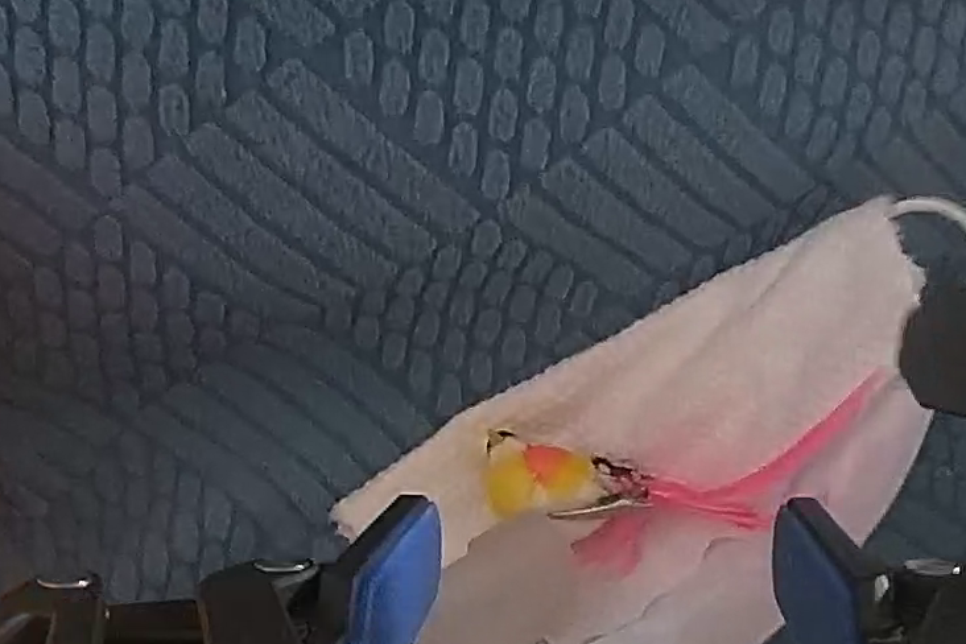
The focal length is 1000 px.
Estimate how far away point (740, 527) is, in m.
0.263
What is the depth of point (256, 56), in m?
0.213
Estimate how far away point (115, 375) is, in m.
0.243
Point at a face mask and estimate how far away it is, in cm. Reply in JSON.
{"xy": [562, 643], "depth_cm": 24.2}
